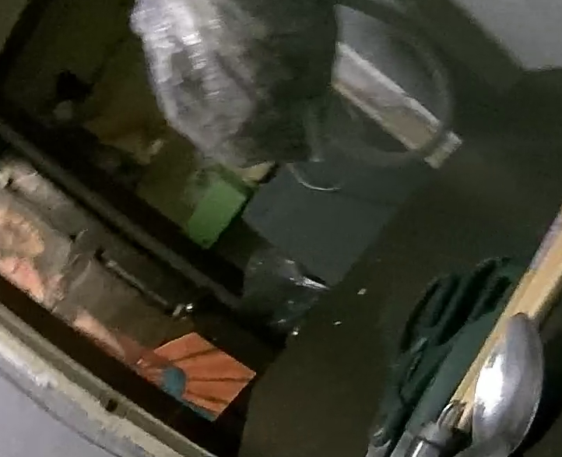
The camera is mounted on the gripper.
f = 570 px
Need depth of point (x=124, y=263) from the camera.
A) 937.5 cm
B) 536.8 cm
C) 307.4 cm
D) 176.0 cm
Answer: D
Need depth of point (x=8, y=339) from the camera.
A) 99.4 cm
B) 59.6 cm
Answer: A
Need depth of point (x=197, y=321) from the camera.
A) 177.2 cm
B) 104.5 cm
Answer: A
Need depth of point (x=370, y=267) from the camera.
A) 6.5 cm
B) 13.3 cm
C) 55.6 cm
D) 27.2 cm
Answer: C
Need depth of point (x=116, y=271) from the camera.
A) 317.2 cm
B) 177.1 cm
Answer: B
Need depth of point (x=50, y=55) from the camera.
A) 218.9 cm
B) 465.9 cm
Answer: A
